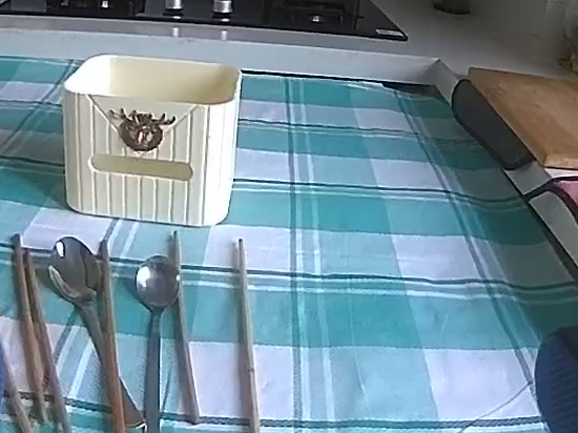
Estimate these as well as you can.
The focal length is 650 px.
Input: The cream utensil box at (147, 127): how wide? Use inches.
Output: 6.4 inches
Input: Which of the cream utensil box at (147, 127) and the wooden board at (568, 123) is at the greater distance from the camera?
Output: The wooden board
